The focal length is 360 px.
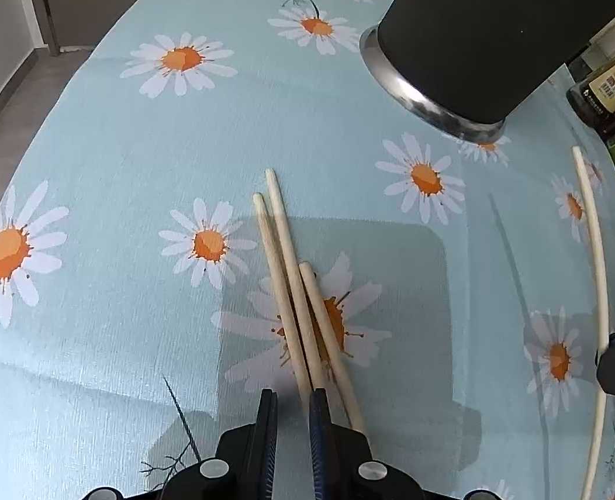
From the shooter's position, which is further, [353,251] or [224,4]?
[224,4]

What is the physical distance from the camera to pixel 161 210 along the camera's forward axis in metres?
0.14

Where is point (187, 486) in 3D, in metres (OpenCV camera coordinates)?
(-0.026, 0.051, 0.063)

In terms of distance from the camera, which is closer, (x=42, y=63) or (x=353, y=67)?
(x=353, y=67)

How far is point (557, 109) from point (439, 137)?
0.726 feet

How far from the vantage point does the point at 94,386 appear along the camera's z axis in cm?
10.7

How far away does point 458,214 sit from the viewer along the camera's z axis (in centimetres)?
18.3

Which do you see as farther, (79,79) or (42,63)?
(42,63)

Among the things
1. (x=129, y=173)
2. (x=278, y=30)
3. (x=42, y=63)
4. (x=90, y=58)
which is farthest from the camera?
(x=42, y=63)

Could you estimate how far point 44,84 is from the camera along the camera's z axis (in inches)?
44.35

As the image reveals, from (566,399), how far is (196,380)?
207mm

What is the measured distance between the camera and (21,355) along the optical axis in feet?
0.33

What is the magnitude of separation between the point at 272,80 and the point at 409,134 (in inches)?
3.20

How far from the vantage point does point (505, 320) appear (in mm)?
167

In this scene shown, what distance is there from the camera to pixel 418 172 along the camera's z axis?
0.18m

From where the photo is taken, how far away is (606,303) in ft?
0.32

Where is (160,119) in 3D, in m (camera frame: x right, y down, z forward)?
(-0.069, -0.065, 0.156)

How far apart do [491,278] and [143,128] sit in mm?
188

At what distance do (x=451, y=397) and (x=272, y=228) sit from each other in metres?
0.11

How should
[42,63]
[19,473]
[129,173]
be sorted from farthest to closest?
[42,63], [129,173], [19,473]

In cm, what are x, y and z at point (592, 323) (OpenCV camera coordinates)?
(20.2, 4.1, 19.3)

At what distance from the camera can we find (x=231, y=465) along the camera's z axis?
7.7cm

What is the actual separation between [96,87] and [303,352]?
0.17 m
